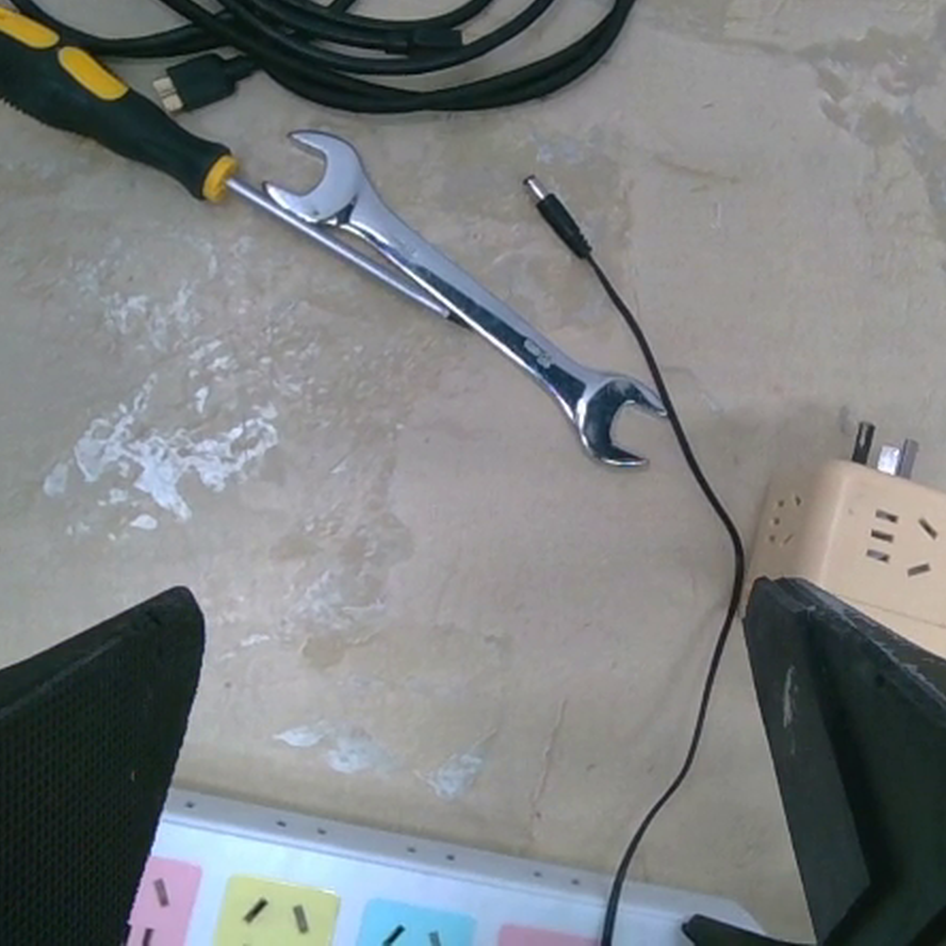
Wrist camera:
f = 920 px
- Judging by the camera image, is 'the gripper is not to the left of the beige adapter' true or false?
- false
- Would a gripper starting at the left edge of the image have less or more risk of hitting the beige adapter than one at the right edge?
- less
